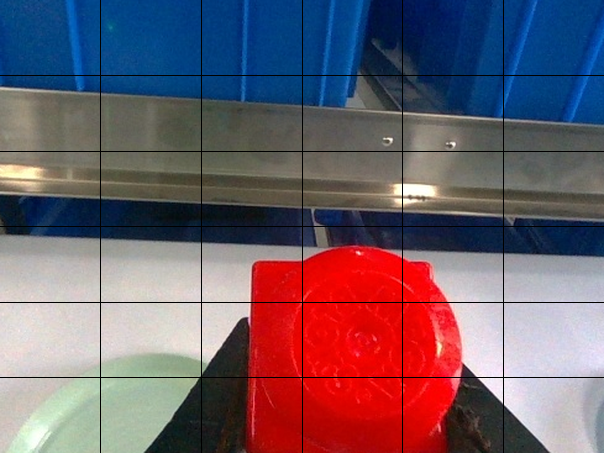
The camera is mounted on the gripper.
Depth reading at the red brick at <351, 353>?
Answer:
roughly 6.9cm
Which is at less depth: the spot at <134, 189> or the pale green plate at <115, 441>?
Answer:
the pale green plate at <115, 441>
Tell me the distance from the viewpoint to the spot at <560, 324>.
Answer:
roughly 50.7cm
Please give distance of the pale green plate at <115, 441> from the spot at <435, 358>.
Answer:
roughly 35.2cm
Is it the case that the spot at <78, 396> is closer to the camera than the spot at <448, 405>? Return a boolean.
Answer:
false
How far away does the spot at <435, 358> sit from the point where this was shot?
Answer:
roughly 7.0cm
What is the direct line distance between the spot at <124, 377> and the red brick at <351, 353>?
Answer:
roughly 36.7cm
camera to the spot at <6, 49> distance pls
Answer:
roughly 38.1cm
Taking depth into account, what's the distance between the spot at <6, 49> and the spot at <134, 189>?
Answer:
roughly 15.0cm
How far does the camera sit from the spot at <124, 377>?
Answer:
roughly 38.8cm
